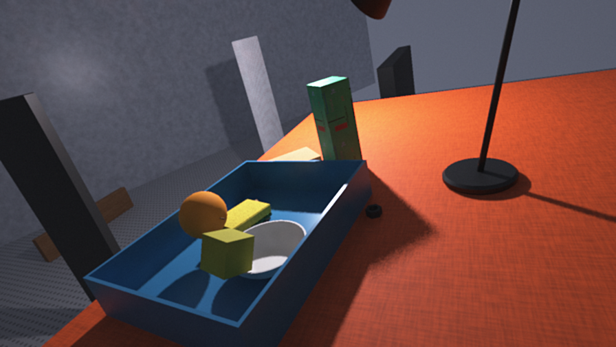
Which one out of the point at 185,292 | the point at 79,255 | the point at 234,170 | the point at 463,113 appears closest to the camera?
the point at 185,292

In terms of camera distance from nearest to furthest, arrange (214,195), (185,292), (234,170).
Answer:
1. (185,292)
2. (214,195)
3. (234,170)

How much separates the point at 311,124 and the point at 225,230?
79.6 centimetres

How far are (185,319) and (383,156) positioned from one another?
584 millimetres

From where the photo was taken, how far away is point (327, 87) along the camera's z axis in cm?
72.2

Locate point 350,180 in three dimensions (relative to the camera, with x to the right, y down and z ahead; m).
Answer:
(0.074, 0.012, 0.585)

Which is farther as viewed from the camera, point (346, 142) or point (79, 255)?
point (79, 255)

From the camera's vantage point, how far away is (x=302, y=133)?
1.161 metres

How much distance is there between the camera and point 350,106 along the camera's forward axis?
76.0cm

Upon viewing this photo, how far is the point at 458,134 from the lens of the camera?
847 mm

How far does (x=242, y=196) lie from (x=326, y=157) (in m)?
0.220

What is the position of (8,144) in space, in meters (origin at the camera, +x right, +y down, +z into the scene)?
(-1.261, -0.123, 1.428)

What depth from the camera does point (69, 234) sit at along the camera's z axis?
5.222 feet

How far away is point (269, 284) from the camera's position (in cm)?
39.1

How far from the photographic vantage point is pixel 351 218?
589mm

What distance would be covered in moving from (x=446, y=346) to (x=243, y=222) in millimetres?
371

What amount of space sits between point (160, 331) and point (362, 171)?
40.9 cm

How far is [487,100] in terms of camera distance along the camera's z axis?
102.9cm

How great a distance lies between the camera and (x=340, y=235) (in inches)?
21.70

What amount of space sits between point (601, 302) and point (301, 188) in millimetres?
522

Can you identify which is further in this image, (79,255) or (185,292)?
(79,255)

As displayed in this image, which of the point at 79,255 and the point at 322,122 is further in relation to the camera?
the point at 79,255

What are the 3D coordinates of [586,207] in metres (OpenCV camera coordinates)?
(0.410, 0.050, 0.499)
